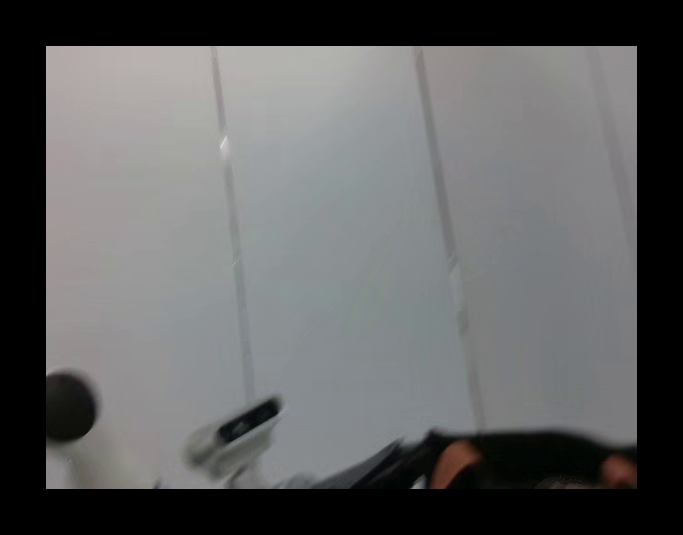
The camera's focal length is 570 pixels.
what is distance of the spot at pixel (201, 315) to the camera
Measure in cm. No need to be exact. 90 cm
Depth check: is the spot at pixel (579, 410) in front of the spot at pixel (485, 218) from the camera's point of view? Yes
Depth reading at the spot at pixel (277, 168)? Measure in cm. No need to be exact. 98 cm
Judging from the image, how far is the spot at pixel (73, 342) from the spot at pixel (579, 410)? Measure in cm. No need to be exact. 74 cm
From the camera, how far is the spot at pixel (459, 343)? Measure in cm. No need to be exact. 100 cm
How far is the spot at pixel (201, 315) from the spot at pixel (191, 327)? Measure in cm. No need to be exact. 2 cm
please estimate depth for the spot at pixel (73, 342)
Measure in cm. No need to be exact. 85 cm
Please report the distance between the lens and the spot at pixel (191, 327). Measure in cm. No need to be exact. 90 cm
